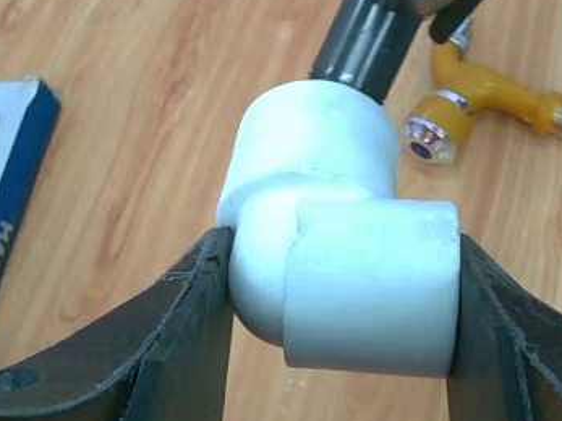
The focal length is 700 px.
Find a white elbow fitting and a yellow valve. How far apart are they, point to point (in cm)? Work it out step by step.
White elbow fitting: at (345, 256), depth ≈ 12.2 cm
Yellow valve: at (478, 89), depth ≈ 42.6 cm
Difference in the image plane ≈ 10.1 cm
Depth difference = 42.6 − 12.2 = 30.4 cm
Distance = √(difference in the image plane² + depth difference²) = √(10.1² + 30.4²) = 32.0 cm
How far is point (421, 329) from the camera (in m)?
0.122
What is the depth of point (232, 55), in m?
0.519
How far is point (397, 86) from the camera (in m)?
0.472
